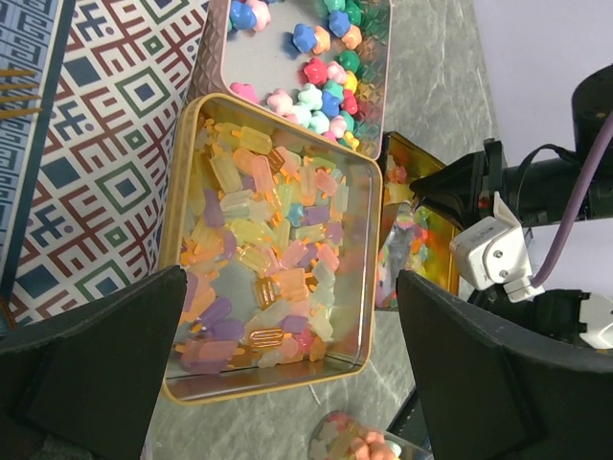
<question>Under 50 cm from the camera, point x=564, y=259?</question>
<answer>No</answer>
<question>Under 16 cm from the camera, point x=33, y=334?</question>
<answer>Yes</answer>
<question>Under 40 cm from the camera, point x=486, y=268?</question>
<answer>Yes</answer>
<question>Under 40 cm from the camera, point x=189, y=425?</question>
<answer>Yes</answer>
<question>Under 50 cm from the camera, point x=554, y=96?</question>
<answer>No</answer>
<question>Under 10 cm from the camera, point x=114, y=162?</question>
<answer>No</answer>
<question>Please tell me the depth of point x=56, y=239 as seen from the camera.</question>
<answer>Roughly 20.9 cm</answer>
